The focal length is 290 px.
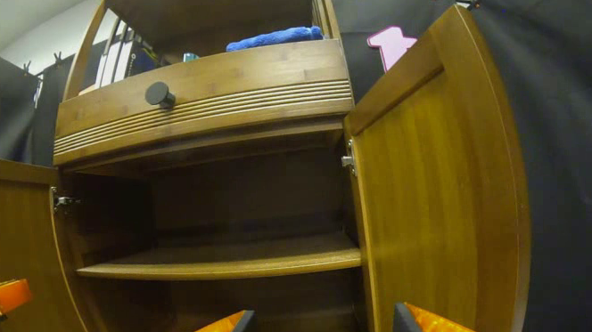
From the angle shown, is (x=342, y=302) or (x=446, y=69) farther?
(x=342, y=302)

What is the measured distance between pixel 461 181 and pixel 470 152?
22 mm

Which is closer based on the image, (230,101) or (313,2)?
(230,101)

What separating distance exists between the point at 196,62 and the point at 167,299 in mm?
706

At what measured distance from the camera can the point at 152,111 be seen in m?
0.40

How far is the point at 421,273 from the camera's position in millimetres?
207

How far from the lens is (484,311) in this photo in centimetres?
11.4

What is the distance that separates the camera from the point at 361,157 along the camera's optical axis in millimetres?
367

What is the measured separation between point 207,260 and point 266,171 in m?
0.35

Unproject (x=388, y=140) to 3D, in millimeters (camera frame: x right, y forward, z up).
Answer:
(89, 264, 29)

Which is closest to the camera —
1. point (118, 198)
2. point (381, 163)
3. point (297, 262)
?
point (381, 163)

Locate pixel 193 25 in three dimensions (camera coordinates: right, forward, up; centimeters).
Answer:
(-33.1, 76.6, 51.2)

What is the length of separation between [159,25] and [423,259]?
3.135 ft

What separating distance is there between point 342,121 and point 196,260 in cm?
37.3

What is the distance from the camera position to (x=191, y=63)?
16.63 inches

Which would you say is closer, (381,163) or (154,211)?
(381,163)

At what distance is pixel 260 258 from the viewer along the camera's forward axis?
17.75 inches

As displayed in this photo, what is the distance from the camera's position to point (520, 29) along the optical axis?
0.71 metres

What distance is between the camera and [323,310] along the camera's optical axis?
0.72 meters

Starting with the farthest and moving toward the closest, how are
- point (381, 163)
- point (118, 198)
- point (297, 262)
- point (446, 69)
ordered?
point (118, 198), point (297, 262), point (381, 163), point (446, 69)

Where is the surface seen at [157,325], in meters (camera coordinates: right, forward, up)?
(-0.381, 0.580, -0.464)

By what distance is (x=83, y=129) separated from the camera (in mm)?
396

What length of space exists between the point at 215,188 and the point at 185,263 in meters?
0.33
